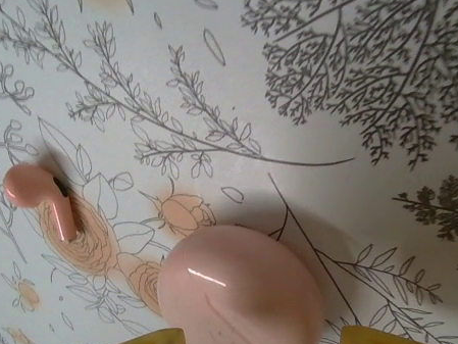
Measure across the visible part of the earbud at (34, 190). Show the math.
Actual size ~ 2.6 cm
Opposite edges: (8, 171), (73, 219)
Size in pixels = sqrt((73 - 8)**2 + (219 - 171)**2) = 81 px
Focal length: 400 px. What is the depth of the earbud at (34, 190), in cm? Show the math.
Distance from the camera = focal length * actual size / size in pixels = 400 * 2.6 / 81 = 12.8 cm
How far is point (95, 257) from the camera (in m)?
0.154
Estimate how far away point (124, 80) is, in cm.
10.9
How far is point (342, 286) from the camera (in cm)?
11.0
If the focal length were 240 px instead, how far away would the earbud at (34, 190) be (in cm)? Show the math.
Distance from the camera = focal length * actual size / size in pixels = 240 * 2.6 / 81 = 7.7 cm
